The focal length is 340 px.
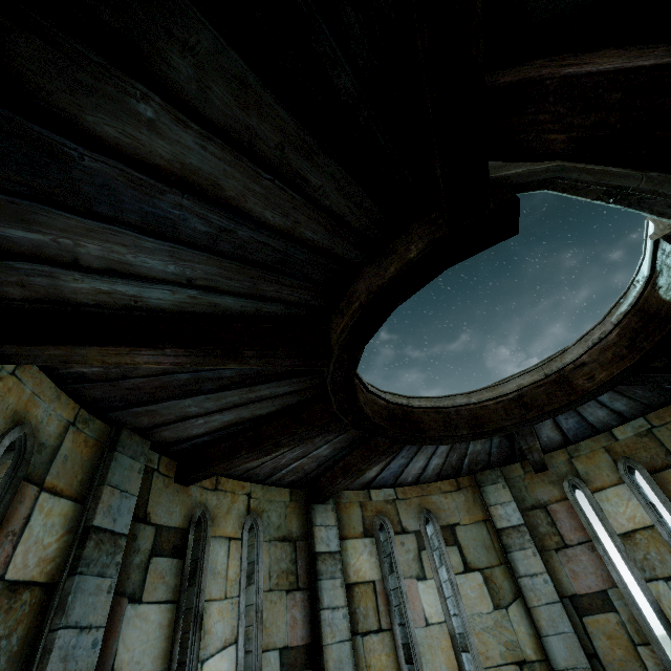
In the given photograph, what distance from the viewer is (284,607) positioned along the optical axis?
15.7 ft

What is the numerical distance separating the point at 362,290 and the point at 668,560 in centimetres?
638

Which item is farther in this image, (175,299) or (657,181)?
(175,299)

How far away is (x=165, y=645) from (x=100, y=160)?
4.62 metres

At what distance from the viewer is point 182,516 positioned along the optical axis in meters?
4.38

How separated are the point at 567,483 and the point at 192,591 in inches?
247

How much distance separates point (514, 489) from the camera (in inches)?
252

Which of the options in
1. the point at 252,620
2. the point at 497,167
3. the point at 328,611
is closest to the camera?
the point at 497,167

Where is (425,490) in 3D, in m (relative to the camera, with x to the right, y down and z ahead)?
(1.80, 3.11, 6.75)

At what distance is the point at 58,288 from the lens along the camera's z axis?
2389 mm

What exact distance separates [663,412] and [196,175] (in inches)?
295

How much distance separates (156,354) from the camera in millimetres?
2613

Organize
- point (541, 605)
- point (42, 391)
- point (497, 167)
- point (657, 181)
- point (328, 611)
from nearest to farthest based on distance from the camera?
point (657, 181)
point (497, 167)
point (42, 391)
point (328, 611)
point (541, 605)

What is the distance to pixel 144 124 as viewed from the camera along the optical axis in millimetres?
1744

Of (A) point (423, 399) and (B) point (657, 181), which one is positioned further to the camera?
(A) point (423, 399)

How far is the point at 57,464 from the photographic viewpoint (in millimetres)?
3047

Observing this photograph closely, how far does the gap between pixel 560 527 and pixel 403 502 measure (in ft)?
8.81

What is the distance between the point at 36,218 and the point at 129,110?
36.7 inches

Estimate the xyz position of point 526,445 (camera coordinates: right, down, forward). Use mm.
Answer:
(2938, 1683, 5152)

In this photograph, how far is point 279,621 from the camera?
4652 mm

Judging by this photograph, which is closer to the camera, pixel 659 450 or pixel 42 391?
pixel 42 391

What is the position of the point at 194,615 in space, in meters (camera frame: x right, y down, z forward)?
(-1.67, 3.31, 3.96)

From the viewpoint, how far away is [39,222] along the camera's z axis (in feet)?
6.68
